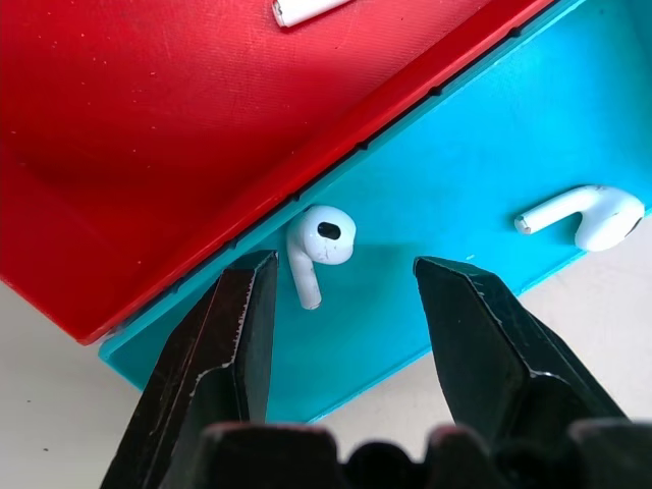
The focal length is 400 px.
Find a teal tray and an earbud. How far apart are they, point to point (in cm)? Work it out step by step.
Teal tray: at (489, 173), depth ≈ 10.6 cm
Earbud: at (317, 246), depth ≈ 10.0 cm
Gap in the image plane ≈ 4.9 cm
Depth gap = 10.6 - 10.0 = 0.6 cm
Total distance = √(gap in the image plane² + depth gap²) = √(4.9² + 0.6²) = 4.9 cm
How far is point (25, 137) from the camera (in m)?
0.098
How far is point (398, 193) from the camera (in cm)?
10.5
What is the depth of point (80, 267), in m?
0.098
